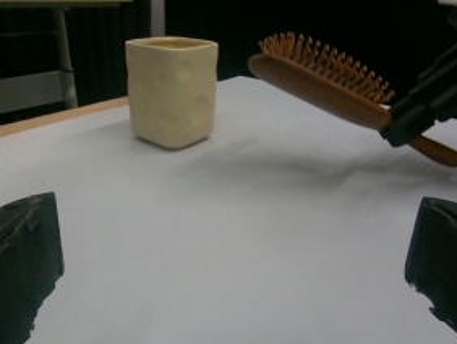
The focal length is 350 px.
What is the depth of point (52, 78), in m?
1.741
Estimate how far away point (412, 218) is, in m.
0.299
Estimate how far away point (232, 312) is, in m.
0.204
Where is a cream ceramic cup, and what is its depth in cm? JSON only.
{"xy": [170, 60], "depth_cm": 34.7}
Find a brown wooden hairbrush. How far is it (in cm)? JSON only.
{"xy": [297, 64], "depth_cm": 30.1}
